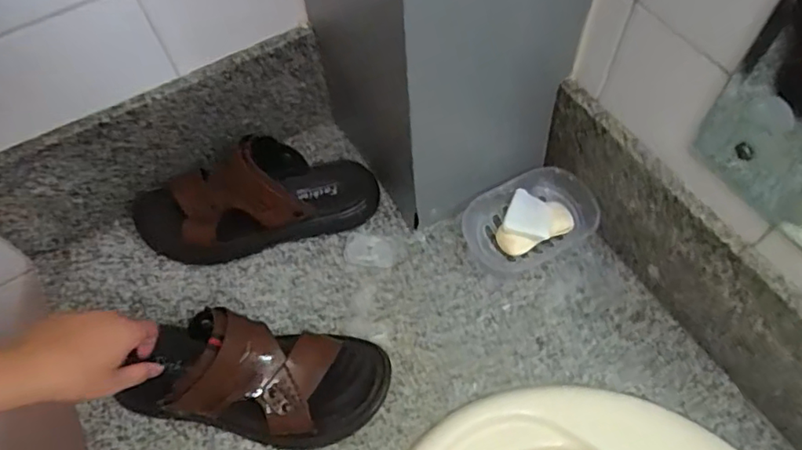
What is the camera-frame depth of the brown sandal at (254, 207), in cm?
66.5
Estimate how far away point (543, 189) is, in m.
0.626
